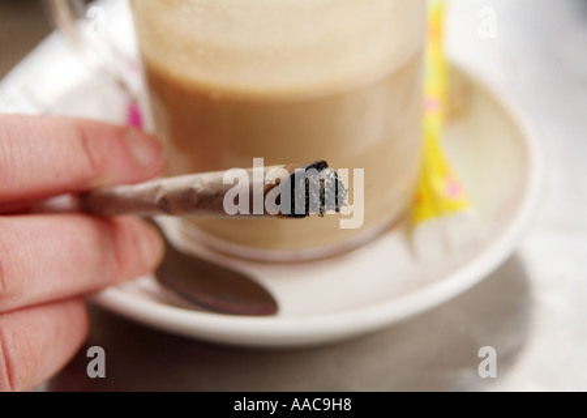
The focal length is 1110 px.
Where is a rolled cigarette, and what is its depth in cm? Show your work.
Location: (227, 195)
Opposite edges: (78, 203), (345, 187)
Size in pixels = sqrt((345 - 78)^2 + (203 - 187)^2) = 267 px
Physical size ≈ 5.9 cm
Distance = focal length * physical size / size in pixels = 1110 * 5.9 / 267 = 24.5 cm
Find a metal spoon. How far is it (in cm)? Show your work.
Location: (213, 285)
Opposite edges: (161, 264), (277, 311)
Size in pixels = sqrt((277 - 161)^2 + (311 - 264)^2) = 125 px
Physical size ≈ 3.8 cm
Distance = focal length * physical size / size in pixels = 1110 * 3.8 / 125 = 33.7 cm
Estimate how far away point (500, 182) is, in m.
0.374
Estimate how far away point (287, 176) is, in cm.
23.3
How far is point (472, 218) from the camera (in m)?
0.357
